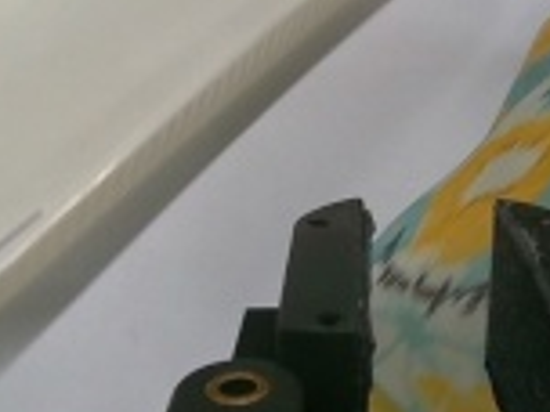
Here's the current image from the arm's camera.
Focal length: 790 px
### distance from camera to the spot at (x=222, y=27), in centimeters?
Somewhere near 31.2 centimeters.

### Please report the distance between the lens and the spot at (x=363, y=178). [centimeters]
29.9 centimeters.

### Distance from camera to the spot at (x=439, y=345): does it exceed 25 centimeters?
nope

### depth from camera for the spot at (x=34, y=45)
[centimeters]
Looks like 28.1 centimeters.

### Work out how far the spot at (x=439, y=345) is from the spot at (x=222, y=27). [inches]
Straight line: 7.4 inches.

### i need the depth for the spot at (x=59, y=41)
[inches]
The depth is 11.2 inches.

